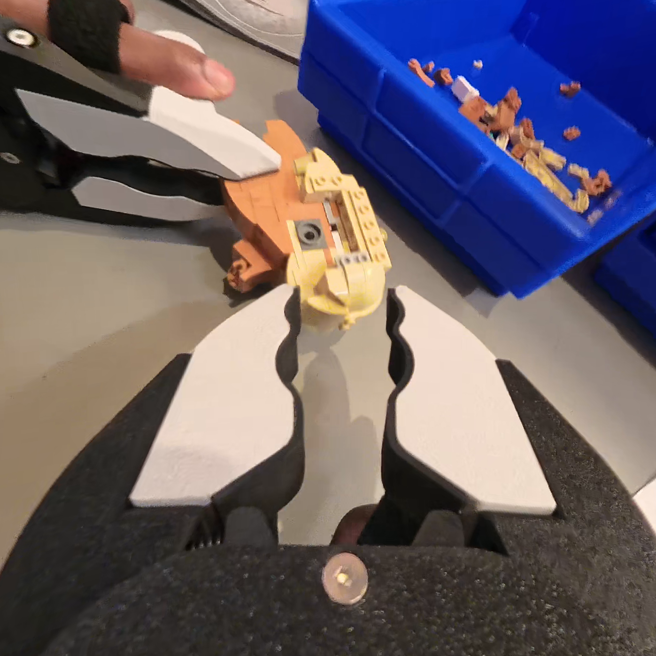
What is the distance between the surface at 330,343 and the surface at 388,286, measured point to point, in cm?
5.5 cm
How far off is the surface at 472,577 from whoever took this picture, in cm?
5.1 cm
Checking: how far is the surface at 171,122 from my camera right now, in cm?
14.1 cm
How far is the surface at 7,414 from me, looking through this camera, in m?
0.158 m
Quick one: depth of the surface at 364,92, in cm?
21.4 cm
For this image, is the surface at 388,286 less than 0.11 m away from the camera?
no
